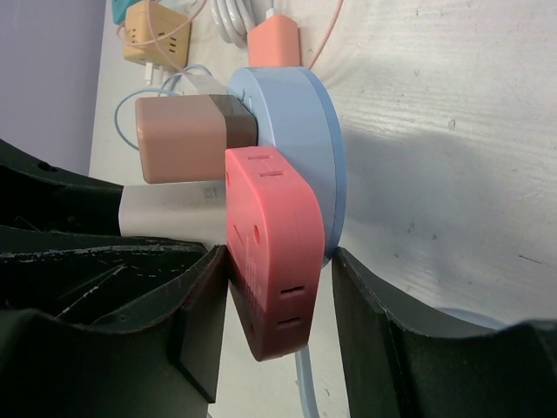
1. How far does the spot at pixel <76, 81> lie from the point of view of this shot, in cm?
62.5 centimetres
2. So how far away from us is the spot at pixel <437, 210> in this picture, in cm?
20.1 centimetres
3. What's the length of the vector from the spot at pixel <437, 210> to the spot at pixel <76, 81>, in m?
0.682 metres
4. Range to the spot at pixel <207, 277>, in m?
0.107 metres
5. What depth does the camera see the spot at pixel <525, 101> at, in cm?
17.1 centimetres
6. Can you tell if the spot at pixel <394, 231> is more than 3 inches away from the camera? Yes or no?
yes
